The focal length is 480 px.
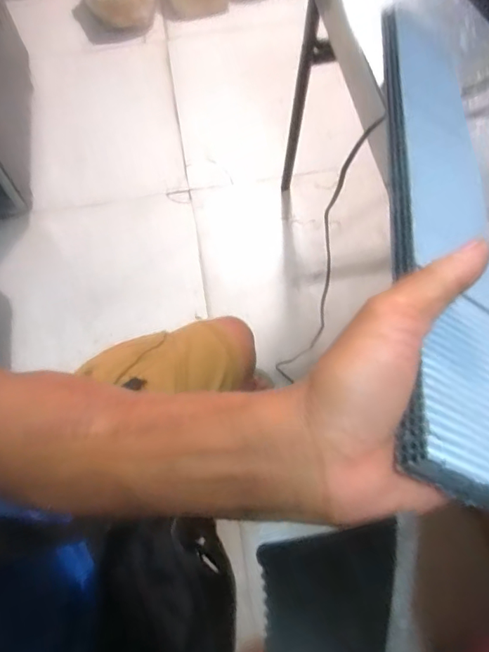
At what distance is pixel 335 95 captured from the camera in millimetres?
1122

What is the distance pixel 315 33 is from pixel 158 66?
32.58 inches

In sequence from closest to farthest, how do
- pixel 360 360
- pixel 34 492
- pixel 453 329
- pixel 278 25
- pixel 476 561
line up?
1. pixel 360 360
2. pixel 453 329
3. pixel 34 492
4. pixel 476 561
5. pixel 278 25

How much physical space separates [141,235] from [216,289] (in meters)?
0.243

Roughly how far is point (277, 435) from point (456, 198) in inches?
8.12

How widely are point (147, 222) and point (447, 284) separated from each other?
1.112 metres

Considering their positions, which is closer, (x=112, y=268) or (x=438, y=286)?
(x=438, y=286)

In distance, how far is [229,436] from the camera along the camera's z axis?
216 mm

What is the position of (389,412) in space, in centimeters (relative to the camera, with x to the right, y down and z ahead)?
(5.7, 3.4, 19.8)

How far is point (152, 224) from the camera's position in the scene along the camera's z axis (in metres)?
1.237

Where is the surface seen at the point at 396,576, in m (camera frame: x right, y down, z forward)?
(0.058, 0.097, 0.195)

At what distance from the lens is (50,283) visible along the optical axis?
1.274 meters

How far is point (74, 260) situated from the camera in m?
1.276

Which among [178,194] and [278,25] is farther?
[278,25]

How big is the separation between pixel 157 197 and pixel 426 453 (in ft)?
3.808

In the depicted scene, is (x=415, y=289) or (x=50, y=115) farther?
(x=50, y=115)

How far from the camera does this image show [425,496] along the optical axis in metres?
0.215

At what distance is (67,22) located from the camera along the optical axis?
5.089 ft

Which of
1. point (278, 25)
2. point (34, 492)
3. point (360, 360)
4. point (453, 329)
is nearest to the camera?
point (360, 360)

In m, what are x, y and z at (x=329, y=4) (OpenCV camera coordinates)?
(0.256, -0.975, 1.442)

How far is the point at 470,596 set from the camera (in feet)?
2.850

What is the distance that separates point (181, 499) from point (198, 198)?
1093 millimetres

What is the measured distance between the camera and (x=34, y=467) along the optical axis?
10.52 inches
